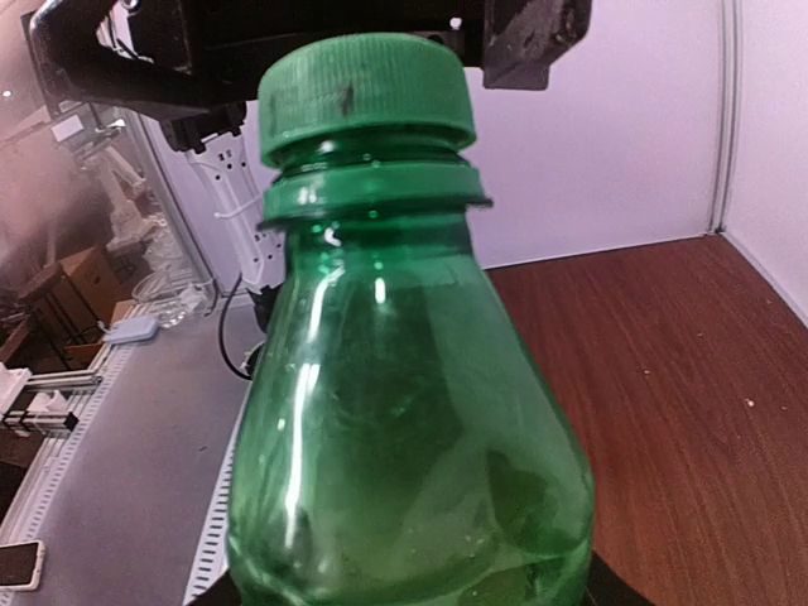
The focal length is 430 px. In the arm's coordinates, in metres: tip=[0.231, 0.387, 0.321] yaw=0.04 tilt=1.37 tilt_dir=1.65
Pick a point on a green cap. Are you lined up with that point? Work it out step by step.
Green cap: pixel (337, 85)
Going straight down, the gripper lands at: (416, 529)
Gap right in the picture ≈ 0.007 m, after correcting for the viewing angle (in raw pixels, the point is left of the landing spot)
Gap up in the picture ≈ 0.011 m
Picture right, in the arm's axes = (cos(yaw), sin(yaw)) = (cos(0.04), sin(0.04)) = (0.999, 0.040)
Picture up, in the arm's axes = (-sin(yaw), cos(yaw)) = (-0.040, 0.999)
Move = gap right × picture right + gap up × picture up = 0.007 × (0.999, 0.040) + 0.011 × (-0.040, 0.999) = (0.007, 0.011) m
Target = tip + move = (0.231, 0.387) + (0.007, 0.011) = (0.238, 0.398) m
Distance to move = √(0.007² + 0.011²) = 0.013 m
Lined up (within 0.02 m)? 0.013 < 0.02, so yes
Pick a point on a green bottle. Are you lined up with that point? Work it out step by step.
Green bottle: pixel (410, 472)
Going straight down, the gripper lands at: (416, 529)
Gap right in the picture ≈ 0.009 m
Gap up in the picture ≈ -0.018 m, after correcting for the viewing angle (in raw pixels, the point is above the landing spot)
Picture right, in the arm's axes = (cos(yaw), sin(yaw)) = (cos(0.04), sin(0.04)) = (0.999, 0.040)
Picture up, in the arm's axes = (-sin(yaw), cos(yaw)) = (-0.040, 0.999)
Move = gap right × picture right + gap up × picture up = 0.009 × (0.999, 0.040) + (-0.018) × (-0.040, 0.999) = (0.010, -0.018) m
Target = tip + move = (0.231, 0.387) + (0.010, -0.018) = (0.241, 0.369) m
Distance to move = √(0.010² + (-0.018)²) = 0.021 m
Lined up (within 0.02 m)? 0.021 ≥ 0.02, so no
